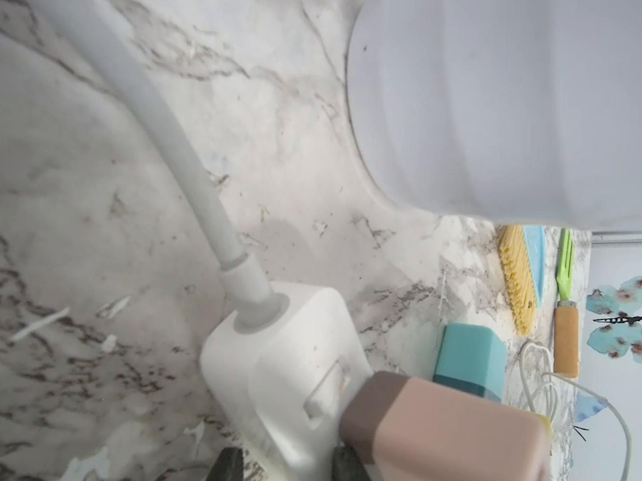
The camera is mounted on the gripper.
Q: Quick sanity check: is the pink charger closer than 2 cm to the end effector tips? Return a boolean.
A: False
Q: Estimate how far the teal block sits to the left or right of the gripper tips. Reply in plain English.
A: Roughly 10.7 cm to the right.
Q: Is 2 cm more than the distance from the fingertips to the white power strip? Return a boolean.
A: False
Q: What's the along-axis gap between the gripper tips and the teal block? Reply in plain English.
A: The teal block: 8.3 cm.
